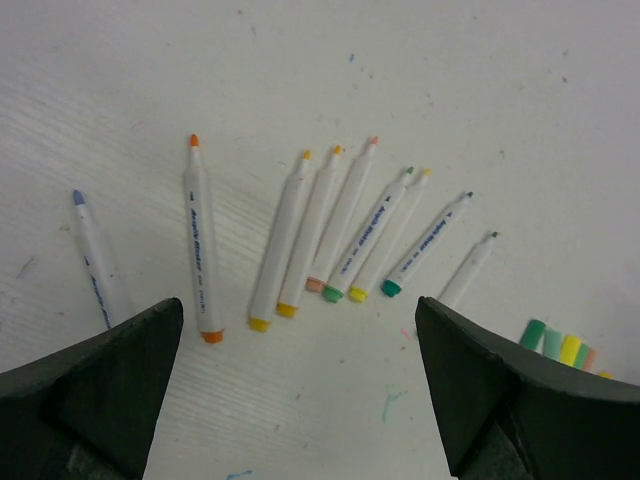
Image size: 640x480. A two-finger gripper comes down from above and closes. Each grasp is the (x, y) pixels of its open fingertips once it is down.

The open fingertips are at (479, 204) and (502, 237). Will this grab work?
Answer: No

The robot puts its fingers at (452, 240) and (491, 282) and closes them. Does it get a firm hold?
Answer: Yes

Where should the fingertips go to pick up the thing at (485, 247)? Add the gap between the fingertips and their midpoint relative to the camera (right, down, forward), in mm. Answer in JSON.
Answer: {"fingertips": [[459, 252], [477, 280]], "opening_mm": 31, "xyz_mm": [113, 19, 308]}

